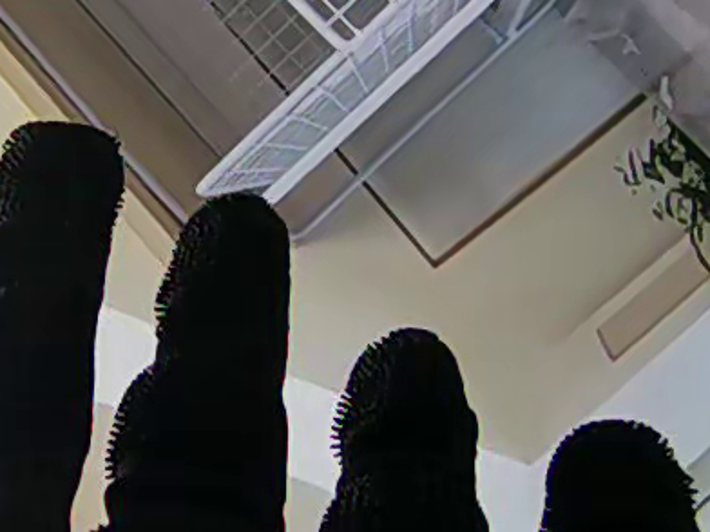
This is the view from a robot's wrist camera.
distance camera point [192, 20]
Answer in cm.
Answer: 54.6cm
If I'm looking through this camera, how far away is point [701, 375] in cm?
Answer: 56.2cm
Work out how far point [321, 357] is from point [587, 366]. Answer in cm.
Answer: 13.6cm
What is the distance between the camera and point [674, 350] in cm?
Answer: 55.8cm
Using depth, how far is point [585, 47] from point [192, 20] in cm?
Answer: 20.9cm
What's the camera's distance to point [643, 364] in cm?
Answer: 55.4cm
